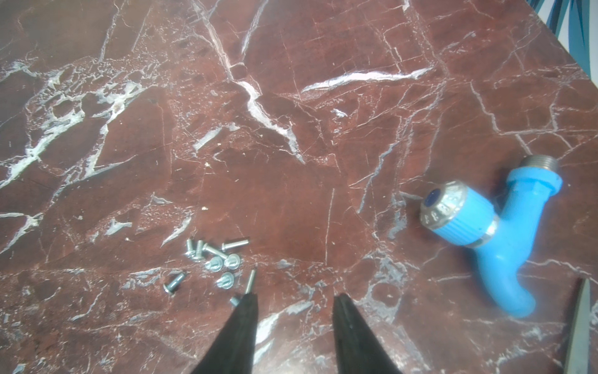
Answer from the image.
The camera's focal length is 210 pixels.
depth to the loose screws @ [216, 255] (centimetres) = 18
